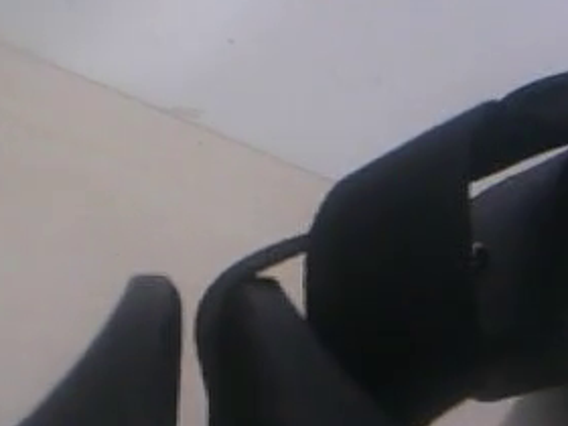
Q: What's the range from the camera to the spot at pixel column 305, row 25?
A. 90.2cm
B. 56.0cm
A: B
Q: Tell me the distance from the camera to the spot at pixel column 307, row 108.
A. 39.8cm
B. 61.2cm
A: B
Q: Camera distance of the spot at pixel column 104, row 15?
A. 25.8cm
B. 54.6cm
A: B
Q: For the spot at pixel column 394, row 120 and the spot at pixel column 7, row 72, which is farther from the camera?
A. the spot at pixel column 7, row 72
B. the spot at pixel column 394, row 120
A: B
